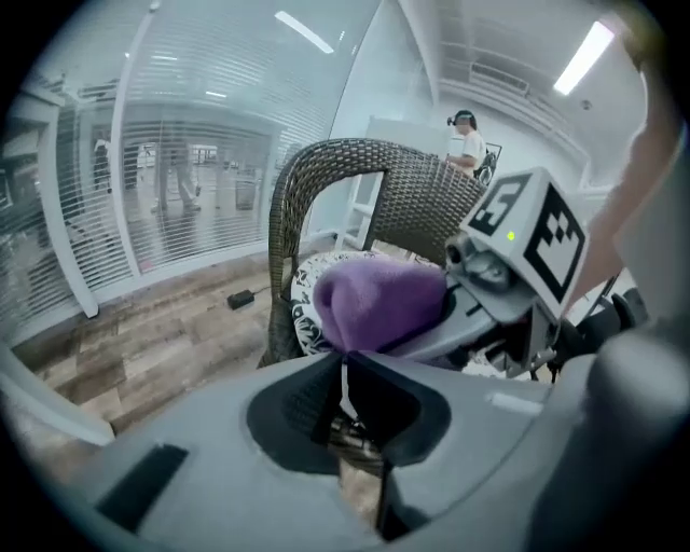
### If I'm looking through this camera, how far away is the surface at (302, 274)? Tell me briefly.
Depth: 0.206 meters.

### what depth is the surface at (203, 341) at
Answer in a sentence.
The depth is 0.420 meters.

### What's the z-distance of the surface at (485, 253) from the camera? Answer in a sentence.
Its depth is about 0.100 meters.

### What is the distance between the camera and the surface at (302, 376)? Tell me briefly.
Estimated at 0.069 meters.

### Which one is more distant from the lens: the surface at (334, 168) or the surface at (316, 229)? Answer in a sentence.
The surface at (316, 229) lies farther out.

